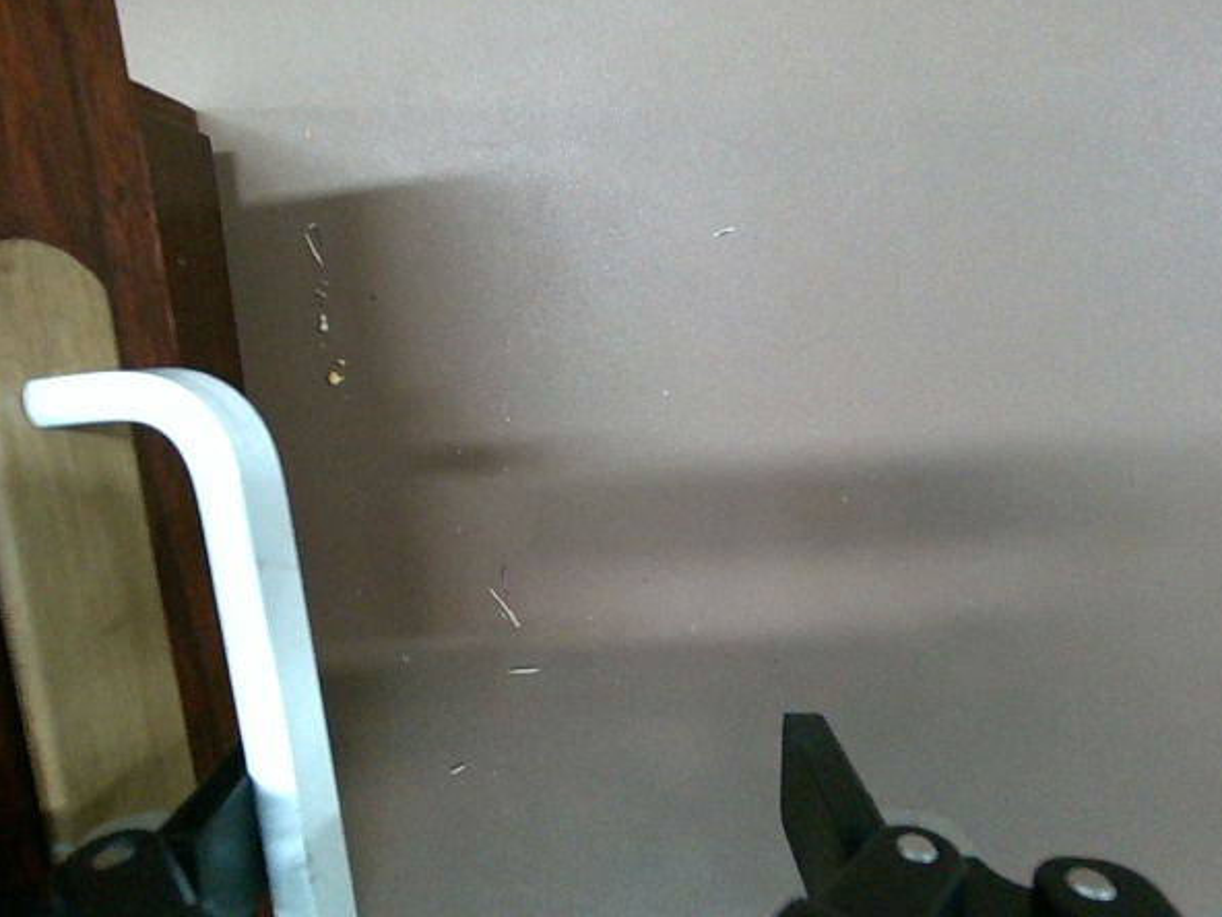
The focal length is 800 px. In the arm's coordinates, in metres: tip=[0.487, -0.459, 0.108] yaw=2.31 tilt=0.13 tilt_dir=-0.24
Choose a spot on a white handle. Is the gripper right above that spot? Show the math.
White handle: pixel (201, 412)
Where the gripper would land: (605, 554)
Gap right in the picture ≈ -0.041 m
Gap up in the picture ≈ 0.072 m
Picture right, in the arm's axes = (cos(yaw), sin(yaw)) = (cos(2.31), sin(2.31)) = (-0.674, 0.739)
Picture up, in the arm's axes = (-sin(yaw), cos(yaw)) = (-0.739, -0.674)
Move = gap right × picture right + gap up × picture up = -0.041 × (-0.674, 0.739) + 0.072 × (-0.739, -0.674) = (-0.026, -0.079) m
New position = tip + move = (0.487, -0.459) + (-0.026, -0.079) = (0.461, -0.538) m
Distance to move = √((-0.026)² + (-0.079)²) = 0.083 m
Lined up (within 0.02 m)? 0.083 ≥ 0.02, so no
